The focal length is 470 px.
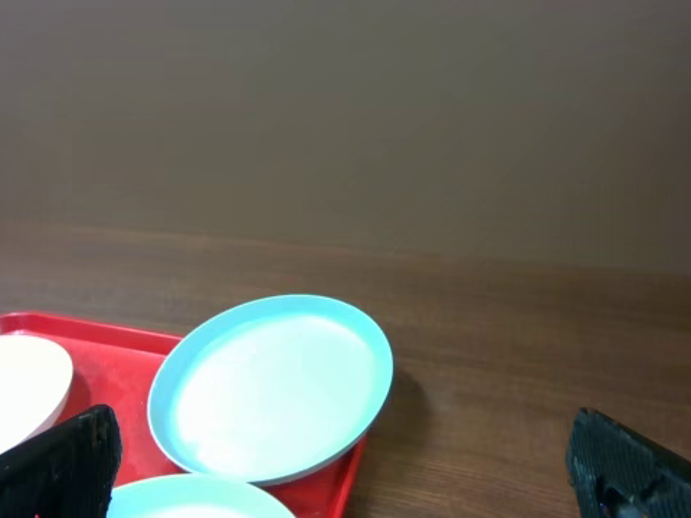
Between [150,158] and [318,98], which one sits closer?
[318,98]

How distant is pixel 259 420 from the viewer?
0.345 meters

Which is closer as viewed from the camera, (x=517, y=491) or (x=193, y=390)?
(x=517, y=491)

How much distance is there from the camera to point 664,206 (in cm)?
54.0

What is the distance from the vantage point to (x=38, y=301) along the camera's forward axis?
531 mm

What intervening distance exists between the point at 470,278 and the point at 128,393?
1.278 ft

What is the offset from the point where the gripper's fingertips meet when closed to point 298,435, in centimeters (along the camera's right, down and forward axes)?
(-3.3, 9.0, 23.6)

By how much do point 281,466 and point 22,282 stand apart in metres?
0.459

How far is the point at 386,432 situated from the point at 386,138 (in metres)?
0.368

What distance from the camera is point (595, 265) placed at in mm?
589

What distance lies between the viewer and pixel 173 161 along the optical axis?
67.0cm

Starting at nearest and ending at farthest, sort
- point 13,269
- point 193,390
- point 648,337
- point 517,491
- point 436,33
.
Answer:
point 517,491
point 193,390
point 648,337
point 436,33
point 13,269

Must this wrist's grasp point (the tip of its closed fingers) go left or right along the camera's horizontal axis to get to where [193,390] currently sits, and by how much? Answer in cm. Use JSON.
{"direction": "left", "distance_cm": 11.9}

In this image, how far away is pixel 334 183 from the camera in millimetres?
625

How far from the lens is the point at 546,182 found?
0.560 m

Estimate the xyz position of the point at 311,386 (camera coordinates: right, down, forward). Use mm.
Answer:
(-27, 101, 372)

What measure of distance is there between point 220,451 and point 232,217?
0.422m

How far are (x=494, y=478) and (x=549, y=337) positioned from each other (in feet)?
0.623

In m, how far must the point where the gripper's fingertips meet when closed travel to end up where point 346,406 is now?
0.263

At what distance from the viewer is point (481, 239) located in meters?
0.611

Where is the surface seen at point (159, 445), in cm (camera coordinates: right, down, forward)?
(-12.3, 12.3, 30.7)

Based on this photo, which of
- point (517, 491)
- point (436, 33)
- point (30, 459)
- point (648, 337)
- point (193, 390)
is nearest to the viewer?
point (30, 459)

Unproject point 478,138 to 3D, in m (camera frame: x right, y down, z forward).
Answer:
(0.160, -0.144, 0.558)

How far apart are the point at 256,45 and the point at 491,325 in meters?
0.430

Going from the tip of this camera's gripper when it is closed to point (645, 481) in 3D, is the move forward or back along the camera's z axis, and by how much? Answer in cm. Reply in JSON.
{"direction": "back", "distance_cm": 2.3}

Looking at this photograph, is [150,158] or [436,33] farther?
[150,158]

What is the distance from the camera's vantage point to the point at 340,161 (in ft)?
2.007
